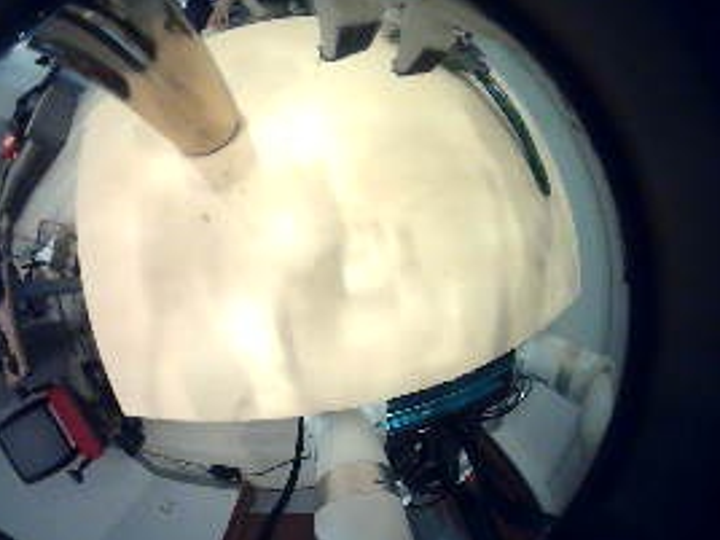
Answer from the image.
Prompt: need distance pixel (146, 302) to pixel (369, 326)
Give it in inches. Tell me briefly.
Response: Between pixel (146, 302) and pixel (369, 326), the distance is 12.4 in.

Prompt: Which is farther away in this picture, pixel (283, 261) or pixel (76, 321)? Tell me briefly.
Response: Seen from the camera, of pixel (283, 261) and pixel (76, 321) the further one is pixel (76, 321).

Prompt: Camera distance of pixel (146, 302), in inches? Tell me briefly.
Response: Measured from the camera, pixel (146, 302) is 6.6 in away.

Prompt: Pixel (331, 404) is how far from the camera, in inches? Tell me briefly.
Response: The camera is separated from pixel (331, 404) by 9.4 in.

